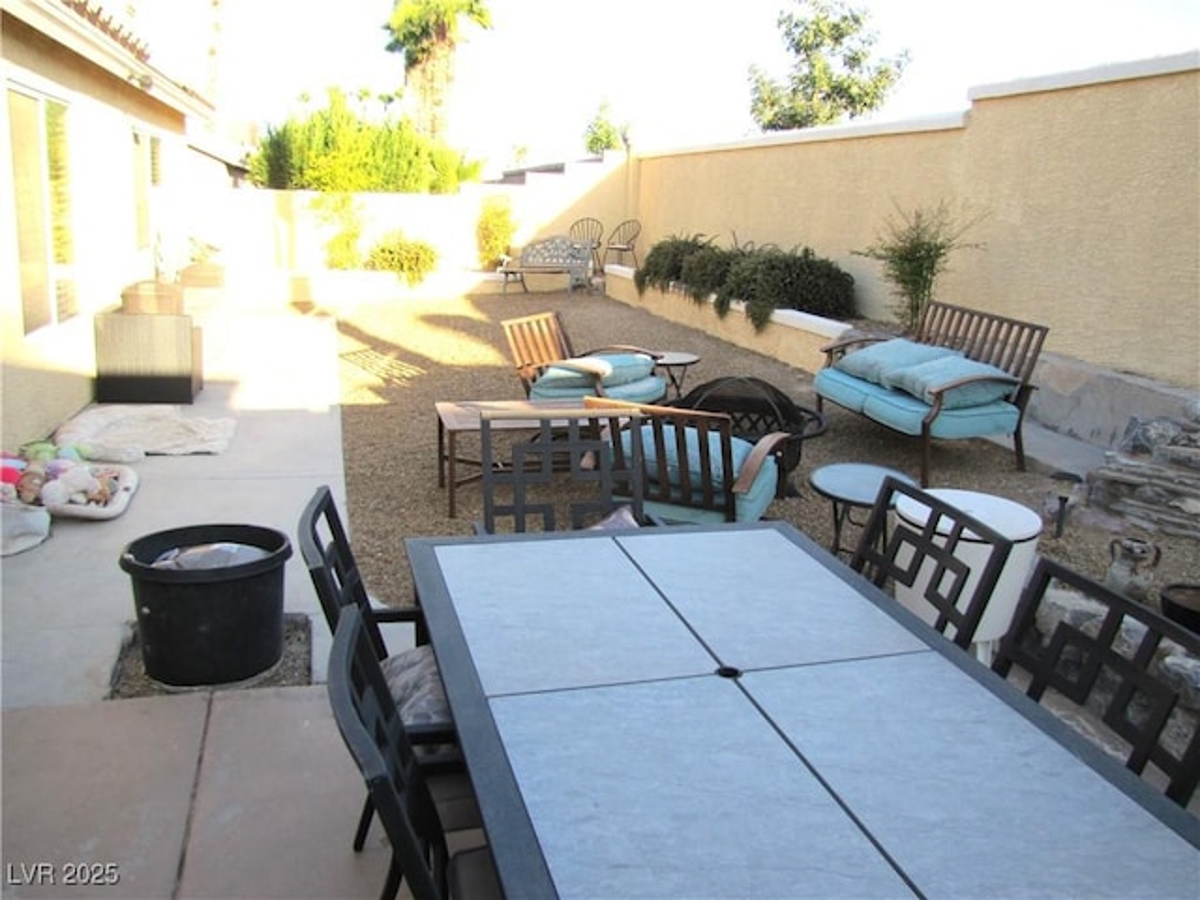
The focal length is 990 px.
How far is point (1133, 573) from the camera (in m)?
4.02
